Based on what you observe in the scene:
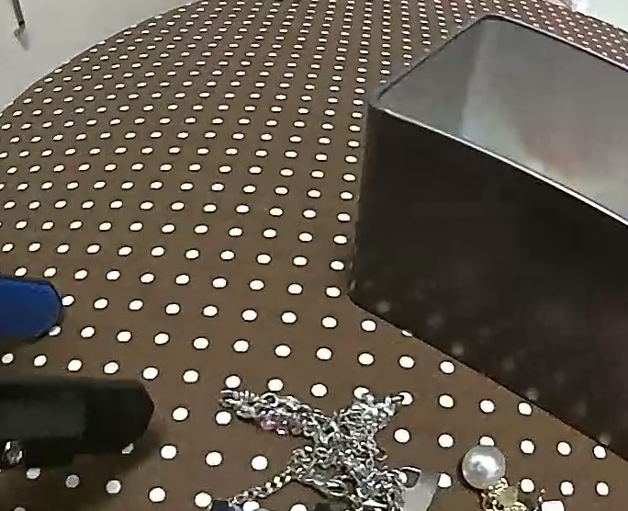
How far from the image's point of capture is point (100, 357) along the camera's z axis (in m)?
0.157

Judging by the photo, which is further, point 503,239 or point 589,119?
point 589,119

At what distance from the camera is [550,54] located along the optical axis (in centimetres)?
17.8

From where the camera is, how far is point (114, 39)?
12.58 inches

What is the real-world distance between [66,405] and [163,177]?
0.129 metres

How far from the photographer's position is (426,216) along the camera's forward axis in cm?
13.7

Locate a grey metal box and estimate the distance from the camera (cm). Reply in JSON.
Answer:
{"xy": [591, 294], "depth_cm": 12.0}

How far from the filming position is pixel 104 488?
0.128 m

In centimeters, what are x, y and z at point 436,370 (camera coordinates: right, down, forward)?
(3.6, 3.2, 15.8)

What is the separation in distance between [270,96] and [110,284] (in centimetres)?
12.8

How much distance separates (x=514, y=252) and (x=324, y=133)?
13.1 cm

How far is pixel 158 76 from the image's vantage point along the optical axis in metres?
0.280

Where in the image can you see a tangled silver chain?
(333, 452)

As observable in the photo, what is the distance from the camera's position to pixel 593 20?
1.299ft

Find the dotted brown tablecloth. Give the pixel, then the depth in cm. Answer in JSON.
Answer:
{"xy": [177, 221], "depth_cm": 19.8}

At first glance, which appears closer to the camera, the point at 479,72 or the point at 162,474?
the point at 162,474

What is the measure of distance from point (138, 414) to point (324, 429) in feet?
0.159

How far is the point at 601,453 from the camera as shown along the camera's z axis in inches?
5.55

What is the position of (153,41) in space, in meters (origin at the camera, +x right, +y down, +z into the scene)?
(-0.091, -0.131, 0.313)

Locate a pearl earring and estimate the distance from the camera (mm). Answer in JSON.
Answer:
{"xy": [484, 467], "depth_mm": 129}

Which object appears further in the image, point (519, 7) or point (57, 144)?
point (519, 7)
